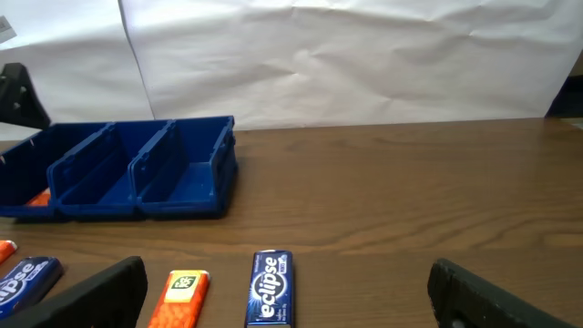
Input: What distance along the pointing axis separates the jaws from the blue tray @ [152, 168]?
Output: 25.8 cm
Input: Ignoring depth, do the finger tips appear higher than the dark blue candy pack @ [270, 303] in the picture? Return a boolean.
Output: True
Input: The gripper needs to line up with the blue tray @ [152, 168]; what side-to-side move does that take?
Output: 18.1 cm to the left
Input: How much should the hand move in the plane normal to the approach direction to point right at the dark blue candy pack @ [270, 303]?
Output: 1.8 cm to the left and 14.1 cm down
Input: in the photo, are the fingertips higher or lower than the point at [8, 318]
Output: Higher
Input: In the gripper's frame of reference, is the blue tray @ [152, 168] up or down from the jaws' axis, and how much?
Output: 10.8 cm down
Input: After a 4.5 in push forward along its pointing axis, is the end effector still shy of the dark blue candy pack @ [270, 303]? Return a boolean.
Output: False
